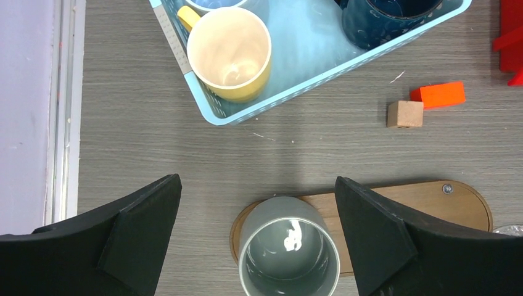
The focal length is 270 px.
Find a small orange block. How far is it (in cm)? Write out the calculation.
Pixel: (438, 95)
Opposite edges: (436, 84), (439, 107)
Size in the image = √((439 − 436)² + (107 − 84)²) = 23 px
Real size ≈ 2.7 cm
Depth = focal length × real size ÷ size in the image = 270 × 2.7 ÷ 23 = 31.7 cm
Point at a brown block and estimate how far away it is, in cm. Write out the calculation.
Pixel: (406, 110)
Opposite edges: (405, 100), (405, 127)
Size in the image = 127 − 100 = 27 px
Real size ≈ 3.2 cm
Depth = focal length × real size ÷ size in the image = 270 × 3.2 ÷ 27 = 32.0 cm
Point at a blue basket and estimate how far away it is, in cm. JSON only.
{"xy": [314, 53], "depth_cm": 34.8}
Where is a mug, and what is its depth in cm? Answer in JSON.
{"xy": [229, 45], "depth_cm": 30.3}
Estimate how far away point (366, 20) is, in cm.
28.4
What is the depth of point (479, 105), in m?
0.338
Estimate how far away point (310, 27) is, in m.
0.349
